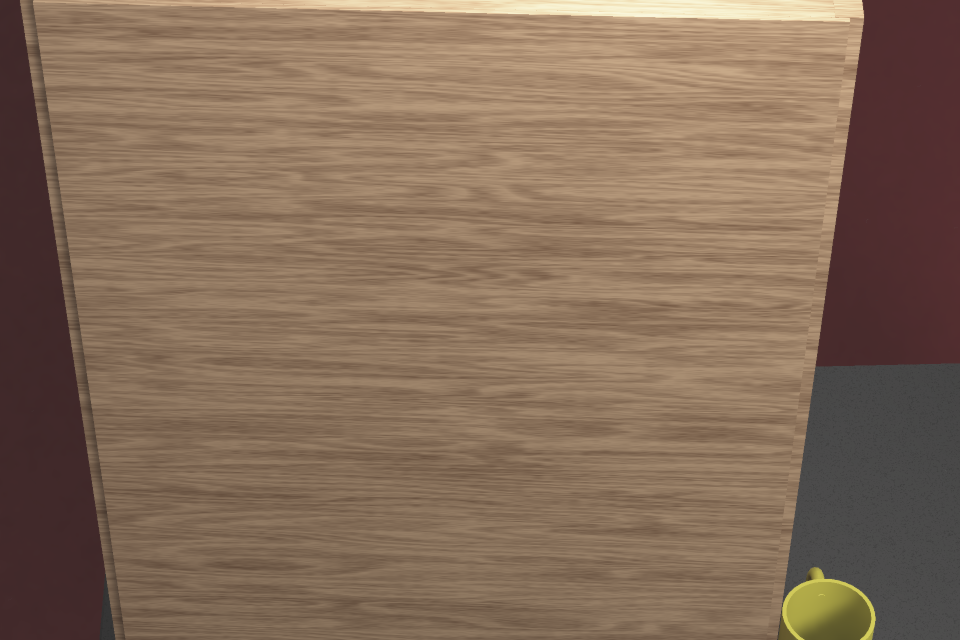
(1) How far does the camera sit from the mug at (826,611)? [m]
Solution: 1.93m
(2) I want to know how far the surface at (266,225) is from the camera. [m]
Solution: 1.59m
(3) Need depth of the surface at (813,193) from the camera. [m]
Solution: 1.56m
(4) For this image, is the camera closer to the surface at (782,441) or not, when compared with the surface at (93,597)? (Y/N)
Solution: Y
